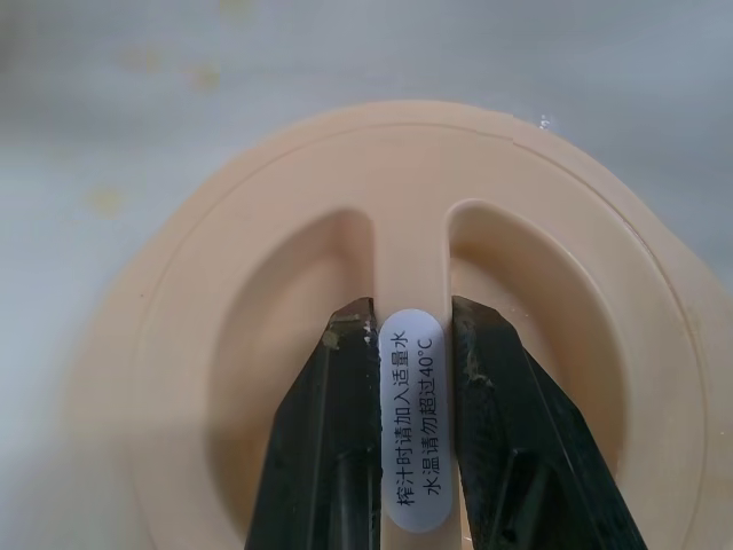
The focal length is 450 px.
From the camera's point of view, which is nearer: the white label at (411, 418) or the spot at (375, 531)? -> the spot at (375, 531)
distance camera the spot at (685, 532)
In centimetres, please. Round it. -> 8 centimetres
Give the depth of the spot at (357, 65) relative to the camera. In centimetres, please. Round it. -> 15 centimetres
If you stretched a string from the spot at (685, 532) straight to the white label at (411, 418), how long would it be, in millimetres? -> 57 millimetres
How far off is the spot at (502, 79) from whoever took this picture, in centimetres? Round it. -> 15 centimetres
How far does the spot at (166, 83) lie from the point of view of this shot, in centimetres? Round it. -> 15 centimetres
